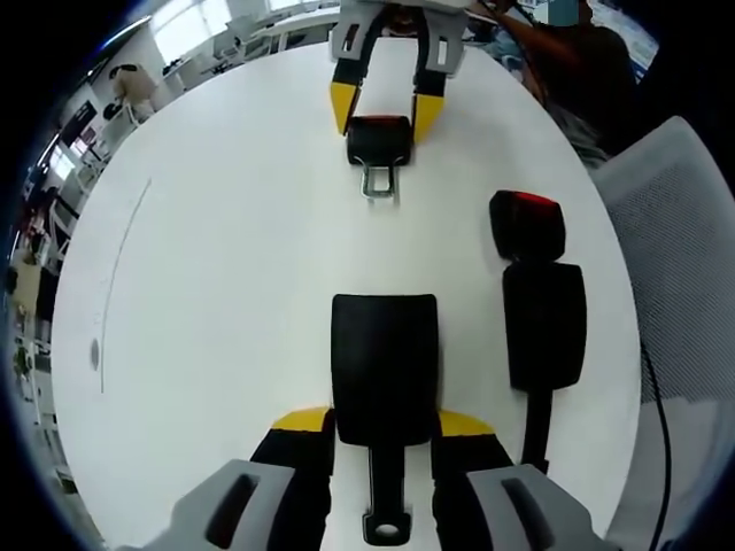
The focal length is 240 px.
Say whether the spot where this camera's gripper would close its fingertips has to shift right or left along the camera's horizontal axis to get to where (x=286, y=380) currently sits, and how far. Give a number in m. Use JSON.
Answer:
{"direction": "left", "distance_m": 0.059}

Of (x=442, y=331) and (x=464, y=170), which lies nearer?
(x=442, y=331)

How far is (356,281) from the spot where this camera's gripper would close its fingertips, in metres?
0.07

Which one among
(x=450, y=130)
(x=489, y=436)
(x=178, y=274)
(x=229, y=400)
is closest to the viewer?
(x=489, y=436)

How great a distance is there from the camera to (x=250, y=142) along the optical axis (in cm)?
19.2

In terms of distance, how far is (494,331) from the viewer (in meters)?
0.14

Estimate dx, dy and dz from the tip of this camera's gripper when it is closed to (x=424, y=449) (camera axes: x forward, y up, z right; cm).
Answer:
(0.4, -3.2, 2.3)

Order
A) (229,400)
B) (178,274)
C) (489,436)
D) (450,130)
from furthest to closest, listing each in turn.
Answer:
(450,130) → (178,274) → (229,400) → (489,436)

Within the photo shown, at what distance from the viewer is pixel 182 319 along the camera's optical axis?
0.471 feet

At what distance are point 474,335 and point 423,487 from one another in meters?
0.10

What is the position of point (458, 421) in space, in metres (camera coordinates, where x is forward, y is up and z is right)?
(0.085, -0.052, 0.032)

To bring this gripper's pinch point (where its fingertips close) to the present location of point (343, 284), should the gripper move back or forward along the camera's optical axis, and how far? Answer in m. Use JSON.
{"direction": "forward", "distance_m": 0.032}

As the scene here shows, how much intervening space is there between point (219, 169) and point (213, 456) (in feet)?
0.84

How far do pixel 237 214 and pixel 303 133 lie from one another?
0.335 ft

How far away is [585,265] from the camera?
5.81 inches

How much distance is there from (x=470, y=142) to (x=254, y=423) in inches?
11.07

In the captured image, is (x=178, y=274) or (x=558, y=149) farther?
(x=558, y=149)

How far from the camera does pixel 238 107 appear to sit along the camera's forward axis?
224mm

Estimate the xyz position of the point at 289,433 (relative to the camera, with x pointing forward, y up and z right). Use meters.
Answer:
(0.077, -0.053, -0.034)

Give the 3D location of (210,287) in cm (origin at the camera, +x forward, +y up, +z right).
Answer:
(15.0, 0.5, -12.5)

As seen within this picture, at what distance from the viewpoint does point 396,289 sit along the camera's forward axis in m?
0.14

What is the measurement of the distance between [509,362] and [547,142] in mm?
252

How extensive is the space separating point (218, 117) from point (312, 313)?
0.34 metres

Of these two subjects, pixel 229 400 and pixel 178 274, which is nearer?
pixel 229 400

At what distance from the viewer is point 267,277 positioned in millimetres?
150

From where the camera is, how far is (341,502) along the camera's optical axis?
11.0 cm

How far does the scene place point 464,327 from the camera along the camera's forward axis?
0.453 feet
